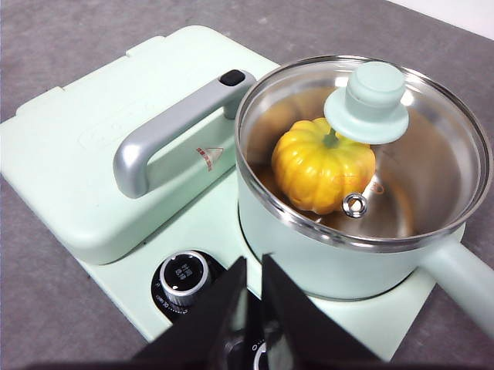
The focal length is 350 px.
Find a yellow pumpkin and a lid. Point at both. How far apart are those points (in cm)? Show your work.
Yellow pumpkin: at (319, 166), depth ≈ 25.5 cm
Lid: at (429, 180), depth ≈ 25.5 cm
Offset across the image ≈ 8.0 cm
Depth offset = 25.5 - 25.5 = 0.0 cm
Total distance = √(offset across the image² + depth offset²) = √(8.0² + 0.0²) = 8.0 cm
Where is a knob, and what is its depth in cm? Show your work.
Pixel: (184, 271)
Opposite edges: (162, 286), (208, 271)
Size in the image = √((208 - 162)² + (286 - 271)²) = 48 px
Physical size ≈ 3.1 cm
Depth = focal length · physical size / size in the image = 350 · 3.1 / 48 = 22.6 cm
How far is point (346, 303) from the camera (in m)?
0.248
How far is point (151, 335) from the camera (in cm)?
23.2
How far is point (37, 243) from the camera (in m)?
0.330
